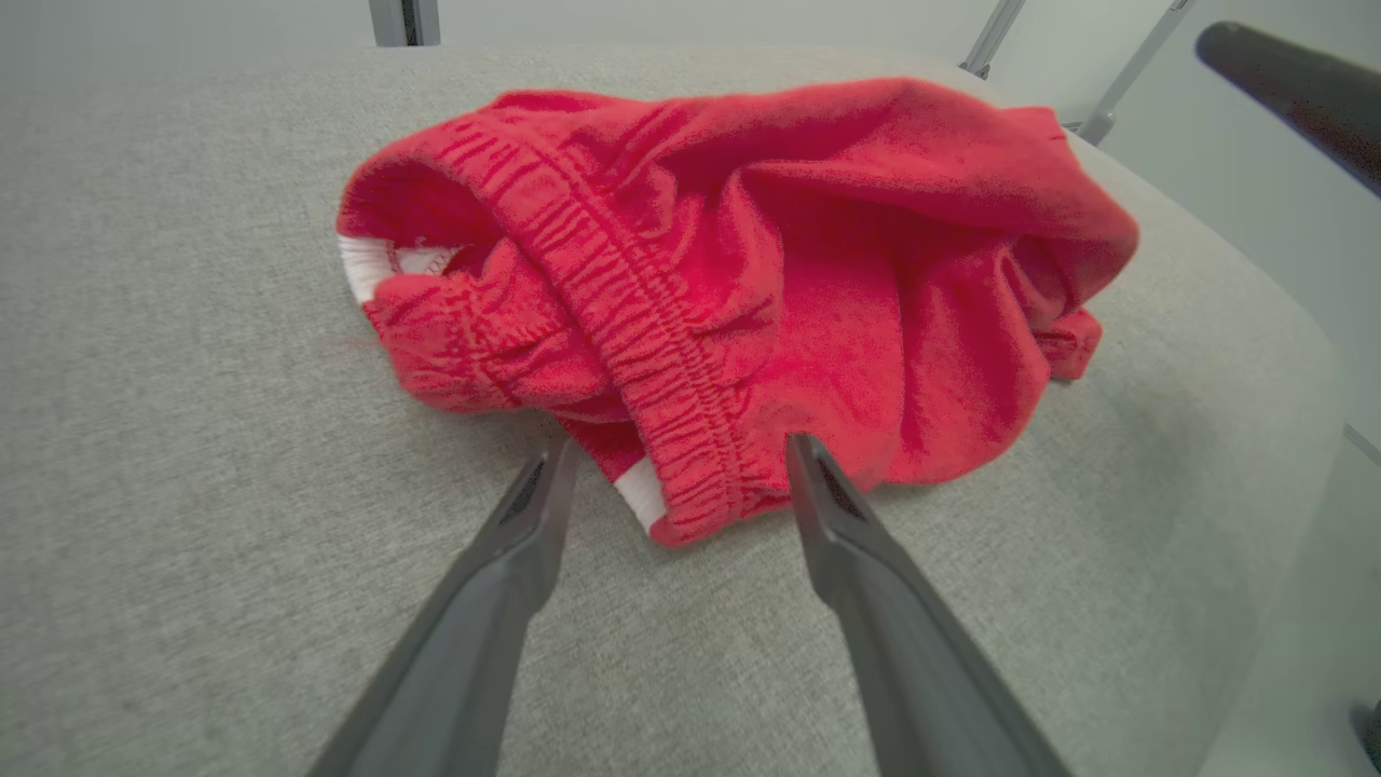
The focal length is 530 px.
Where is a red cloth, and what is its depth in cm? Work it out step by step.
Pixel: (716, 273)
Endpoints: (732, 95), (747, 517)
Span in pixels = √((747 − 732)² + (517 − 95)²) = 422 px
Real span ≈ 9.1 cm
Depth = focal length × real span / span in pixels = 530 × 9.1 / 422 = 11.4 cm
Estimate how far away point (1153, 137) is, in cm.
91.5
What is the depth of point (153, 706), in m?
0.097
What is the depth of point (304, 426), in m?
0.133
